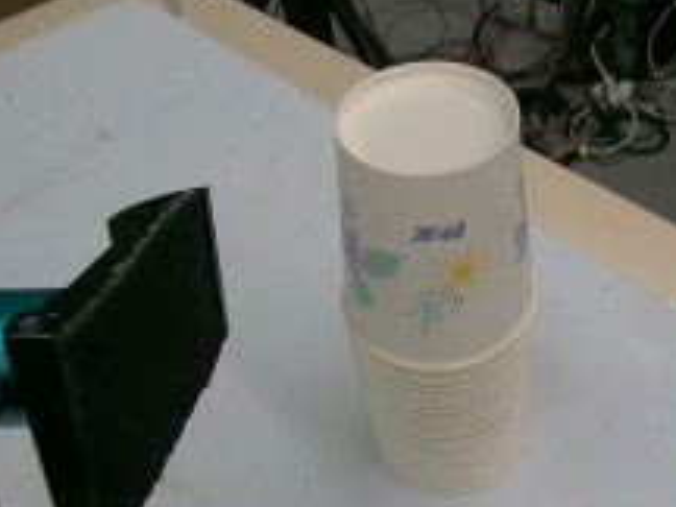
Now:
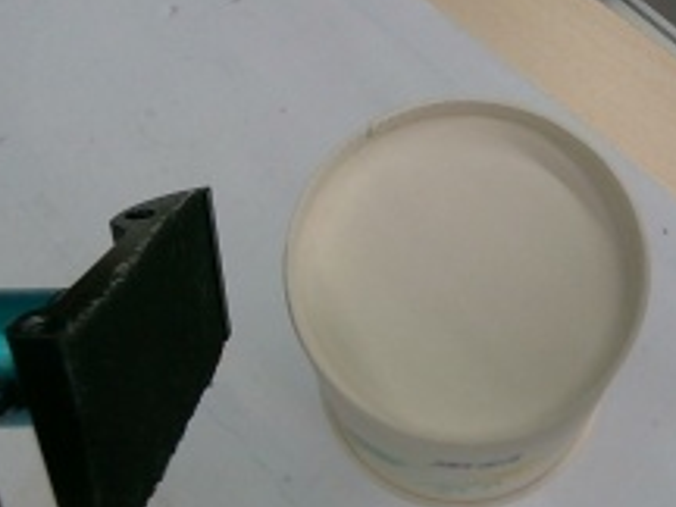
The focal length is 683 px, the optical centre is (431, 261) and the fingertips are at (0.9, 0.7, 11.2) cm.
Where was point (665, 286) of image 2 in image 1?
[603, 323]
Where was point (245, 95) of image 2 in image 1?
[279, 218]
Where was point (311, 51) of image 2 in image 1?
[328, 189]
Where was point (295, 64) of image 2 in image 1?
[316, 197]
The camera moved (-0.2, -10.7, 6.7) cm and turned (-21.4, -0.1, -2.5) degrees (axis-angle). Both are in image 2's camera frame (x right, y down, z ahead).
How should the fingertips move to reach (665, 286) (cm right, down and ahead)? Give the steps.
Same point in image 1: (603, 323)
Lens distortion: small
Corrected for the turn = (603, 323) rotated by (21.4, 0.1, 2.5) degrees = (613, 70)
Parallax in y = 70 − 286 = -216 px
Pixels from centre = 70 − 261 = -191 px
Depth = (focal length × move down − pixels from centre × move ahead) ÷ parallax = (683 × (-10.7) − (-191) × 6.7) ÷ (-216) = (-7308.1 − (-1279.7)) ÷ (-216) = -6028.4 ÷ (-216) = 27.9 cm
Right of the camera = (x − centre x) × depth ÷ focal length = (665 − 431) × 27.9 ÷ 683 = 9.6 cm
Down from the camera = (y − centre y) × depth ÷ focal length = (286 − 261) × 27.9 ÷ 683 = 1.0 cm
Offset = (right, down, depth) − fingertips = (9.6, 1.0, 27.9) − (0.9, 0.7, 11.2) = (8.7, 0.3, 16.7) cm
Between the fingers? no
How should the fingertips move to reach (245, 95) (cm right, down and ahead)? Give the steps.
Same point in image 1: (279, 218)
Lens distortion: small
Corrected for the turn = (279, 218) rotated by (21.4, 0.1, 2.5) degrees = (273, -65)
Parallax in y = -65 − 95 = -160 px
Pixels from centre = -65 − 261 = -326 px
Depth = (focal length × move down − pixels from centre × move ahead) ÷ parallax = (683 × (-10.7) − (-326) × 6.7) ÷ (-160) = (-7308.1 − (-2184.2)) ÷ (-160) = -5123.9 ÷ (-160) = 32.0 cm
Right of the camera = (x − centre x) × depth ÷ focal length = (245 − 431) × 32.0 ÷ 683 = -8.7 cm
Down from the camera = (y − centre y) × depth ÷ focal length = (95 − 261) × 32.0 ÷ 683 = -7.8 cm
Offset = (right, down, depth) − fingertips = (-8.7, -7.8, 32.0) − (0.9, 0.7, 11.2) = (-9.6, -8.5, 20.8) cm
Between the fingers? no
